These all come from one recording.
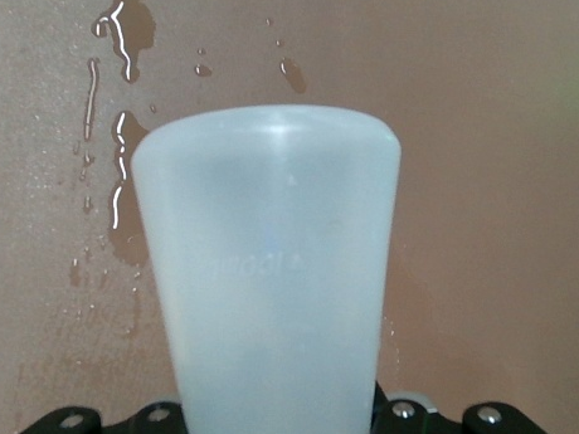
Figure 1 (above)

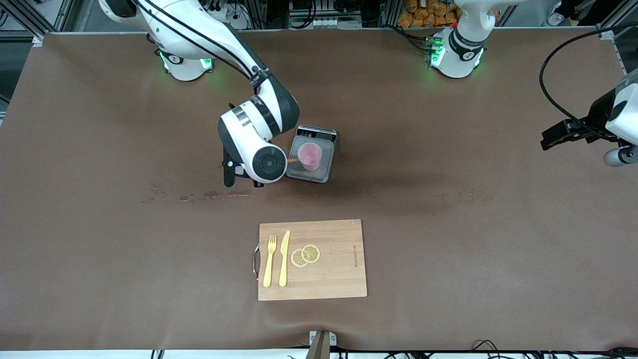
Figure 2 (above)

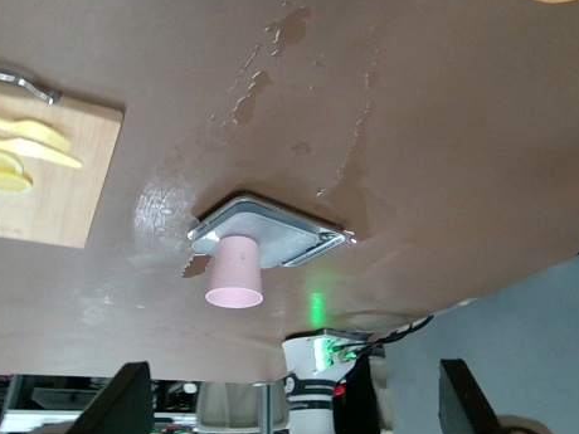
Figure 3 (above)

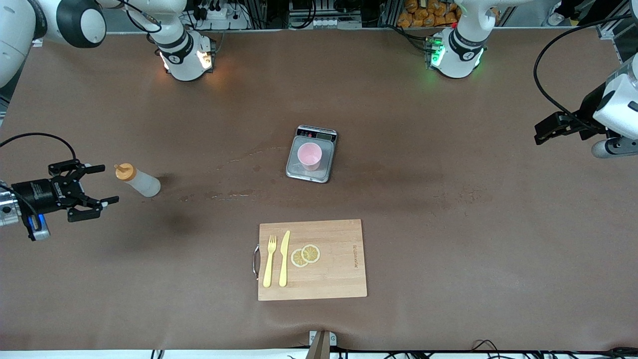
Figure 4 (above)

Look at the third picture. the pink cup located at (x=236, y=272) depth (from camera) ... 66 centimeters
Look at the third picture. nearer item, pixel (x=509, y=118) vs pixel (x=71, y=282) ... Pixel (x=509, y=118)
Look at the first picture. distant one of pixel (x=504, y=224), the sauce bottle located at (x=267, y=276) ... Pixel (x=504, y=224)
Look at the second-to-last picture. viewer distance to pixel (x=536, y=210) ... 74 centimeters
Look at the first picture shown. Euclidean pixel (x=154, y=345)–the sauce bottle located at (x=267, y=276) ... 18 centimeters
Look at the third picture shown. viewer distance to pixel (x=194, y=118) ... 53 centimeters
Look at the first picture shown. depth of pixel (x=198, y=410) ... 12 centimeters
